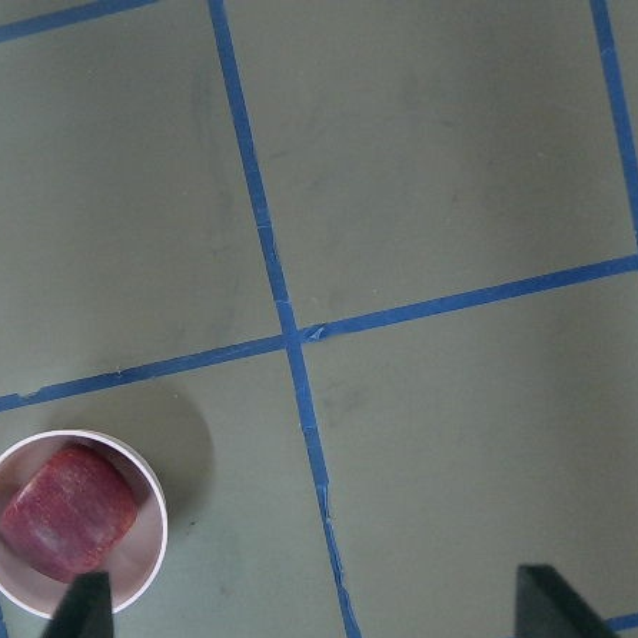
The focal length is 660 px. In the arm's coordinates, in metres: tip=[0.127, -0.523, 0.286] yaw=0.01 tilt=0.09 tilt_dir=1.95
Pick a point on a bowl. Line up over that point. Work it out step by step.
Bowl: at (132, 564)
Going straight down, the gripper lands at: (297, 424)
Error right in the image ≈ -0.108 m
Error up in the image ≈ -0.084 m
Image right, in the arm's axes = (cos(yaw), sin(yaw)) = (cos(0.01), sin(0.01)) = (1.000, 0.010)
Image up, in the arm's axes = (-sin(yaw), cos(yaw)) = (-0.010, 1.000)
Move = error right * image right + error up * image up = -0.108 * (1.000, 0.010) + (-0.084) * (-0.010, 1.000) = (-0.107, -0.085) m
Target = tip + move = (0.127, -0.523) + (-0.107, -0.085) = (0.020, -0.608) m
Distance to move = sqrt((-0.107)^2 + (-0.085)^2) = 0.137 m
Lined up already (within 0.02 m)? 0.137 >= 0.02, so no
